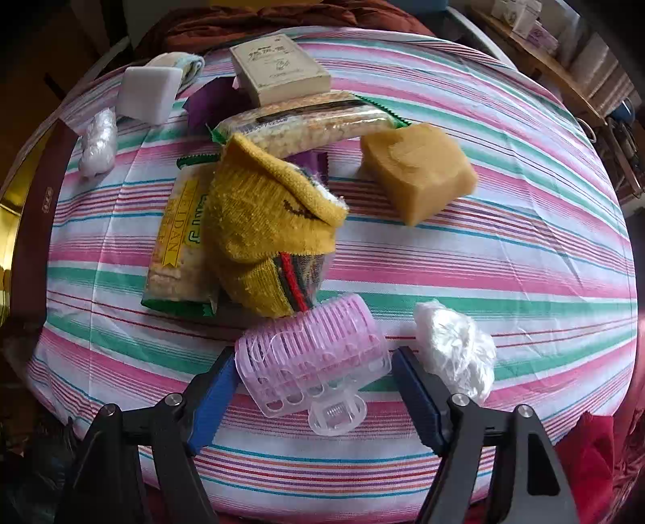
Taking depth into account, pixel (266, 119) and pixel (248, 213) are 6.6 cm apart.
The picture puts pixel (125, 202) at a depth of 15.3 cm.
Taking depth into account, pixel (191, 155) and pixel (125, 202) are 6.9 cm apart.
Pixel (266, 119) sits 11.3 cm from the camera.
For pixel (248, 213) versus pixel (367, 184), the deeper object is pixel (367, 184).
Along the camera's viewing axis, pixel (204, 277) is 12.3 cm out.
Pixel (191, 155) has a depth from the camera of 16.2 cm.
